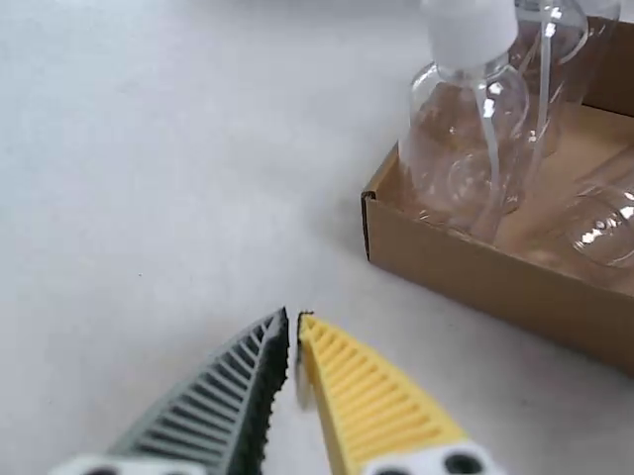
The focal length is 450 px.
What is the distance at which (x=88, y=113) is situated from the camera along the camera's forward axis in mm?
299

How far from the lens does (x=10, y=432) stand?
184 mm

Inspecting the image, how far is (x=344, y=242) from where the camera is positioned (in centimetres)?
21.7

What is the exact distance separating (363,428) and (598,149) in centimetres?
20.9

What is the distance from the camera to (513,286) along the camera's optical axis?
0.154 meters

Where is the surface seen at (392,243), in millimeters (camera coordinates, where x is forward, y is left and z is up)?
(175, -30, -2)

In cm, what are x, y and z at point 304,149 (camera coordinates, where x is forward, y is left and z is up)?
(25.7, 0.7, 5.1)

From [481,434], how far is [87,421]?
0.509ft

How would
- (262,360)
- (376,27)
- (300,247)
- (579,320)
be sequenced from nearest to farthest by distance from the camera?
(262,360) → (579,320) → (300,247) → (376,27)

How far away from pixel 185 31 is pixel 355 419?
33.8cm

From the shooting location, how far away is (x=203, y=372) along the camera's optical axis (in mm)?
101

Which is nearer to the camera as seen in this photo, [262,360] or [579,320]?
[262,360]

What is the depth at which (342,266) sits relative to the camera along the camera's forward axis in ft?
0.688

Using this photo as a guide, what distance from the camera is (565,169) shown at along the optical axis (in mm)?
221

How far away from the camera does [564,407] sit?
0.541ft

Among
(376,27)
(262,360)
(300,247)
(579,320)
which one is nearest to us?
(262,360)

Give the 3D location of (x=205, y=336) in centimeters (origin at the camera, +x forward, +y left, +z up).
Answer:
(19.8, 4.9, -4.3)

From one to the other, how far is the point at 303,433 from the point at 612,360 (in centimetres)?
11.5

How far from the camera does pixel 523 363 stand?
0.575 feet

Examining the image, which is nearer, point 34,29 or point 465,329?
point 465,329

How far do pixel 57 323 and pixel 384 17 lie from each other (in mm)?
288

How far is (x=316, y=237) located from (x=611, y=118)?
0.554 ft
